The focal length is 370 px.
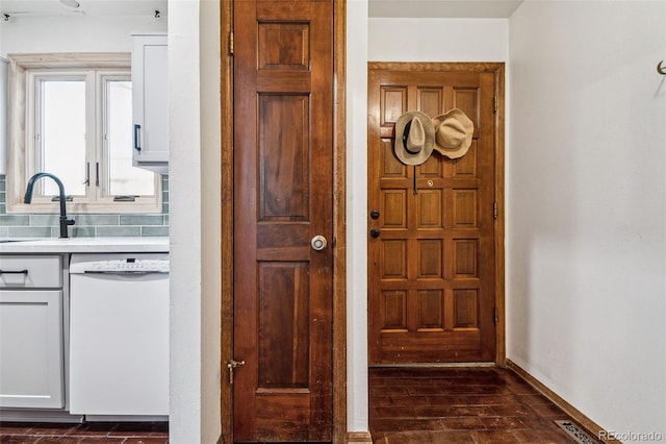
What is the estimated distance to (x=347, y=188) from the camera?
170 cm

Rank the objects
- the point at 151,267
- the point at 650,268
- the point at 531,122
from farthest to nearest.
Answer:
the point at 531,122 → the point at 151,267 → the point at 650,268

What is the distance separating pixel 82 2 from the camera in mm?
2371

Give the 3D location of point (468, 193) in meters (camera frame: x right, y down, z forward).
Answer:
(1.02, -0.21, 2.76)

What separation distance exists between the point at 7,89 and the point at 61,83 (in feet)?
1.08

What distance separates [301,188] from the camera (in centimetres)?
174

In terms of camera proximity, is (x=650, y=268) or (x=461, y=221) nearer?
(x=650, y=268)

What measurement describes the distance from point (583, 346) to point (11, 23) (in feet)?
13.4

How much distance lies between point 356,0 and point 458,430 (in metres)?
2.15

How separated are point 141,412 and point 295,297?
99 centimetres

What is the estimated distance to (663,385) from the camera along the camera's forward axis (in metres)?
1.47

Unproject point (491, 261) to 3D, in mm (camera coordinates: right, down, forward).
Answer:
(1189, 292, 2764)

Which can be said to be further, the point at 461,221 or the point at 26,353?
the point at 461,221

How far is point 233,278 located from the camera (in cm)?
172

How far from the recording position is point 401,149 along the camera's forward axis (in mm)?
2674

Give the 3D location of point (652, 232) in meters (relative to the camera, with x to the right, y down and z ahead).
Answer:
(1.33, 0.05, 1.53)

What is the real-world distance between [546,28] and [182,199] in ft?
7.76

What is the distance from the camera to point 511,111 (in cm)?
273

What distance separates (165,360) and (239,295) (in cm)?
53

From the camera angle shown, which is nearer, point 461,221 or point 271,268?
point 271,268

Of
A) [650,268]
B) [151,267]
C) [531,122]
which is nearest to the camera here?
[650,268]

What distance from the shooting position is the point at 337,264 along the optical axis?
67.2 inches

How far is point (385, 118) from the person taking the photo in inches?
108
